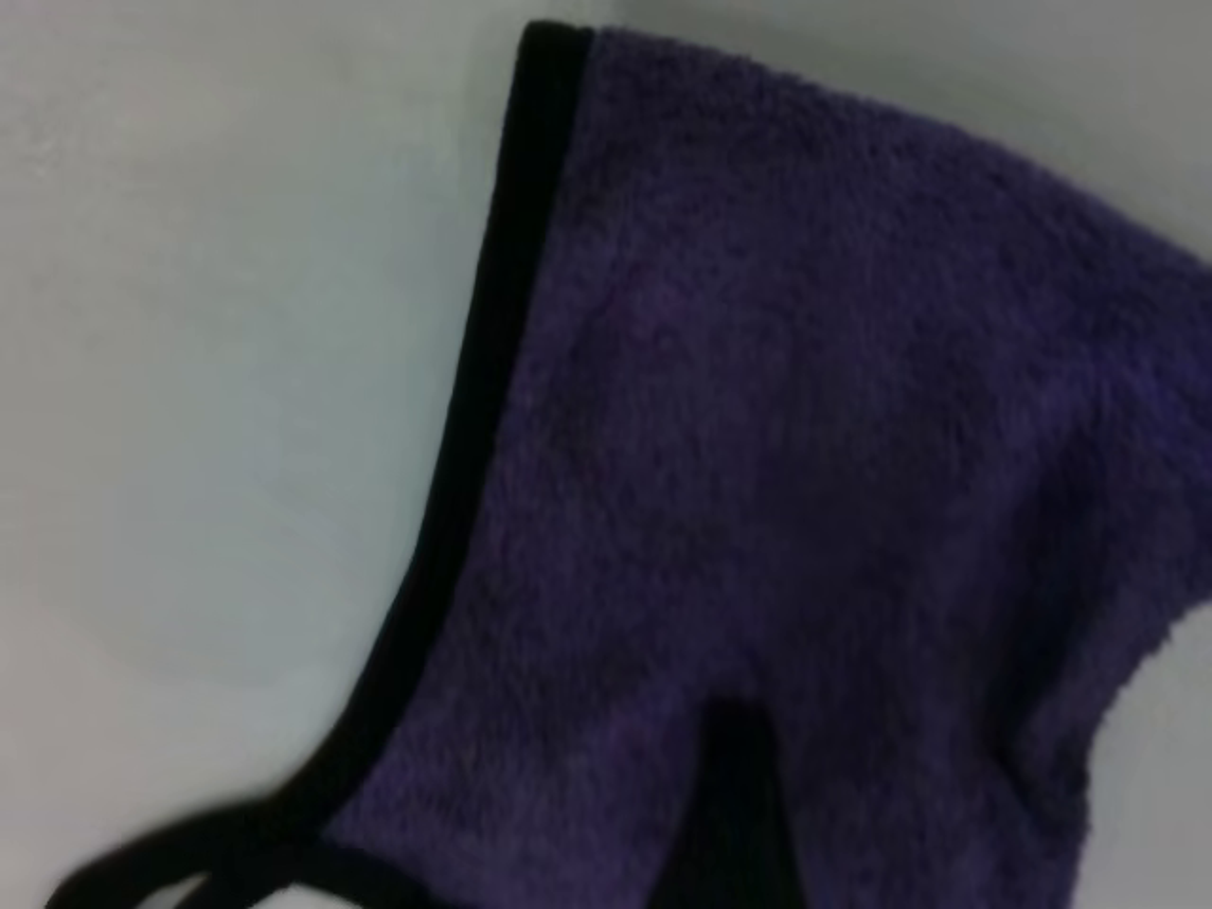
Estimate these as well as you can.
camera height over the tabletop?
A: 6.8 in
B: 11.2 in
A
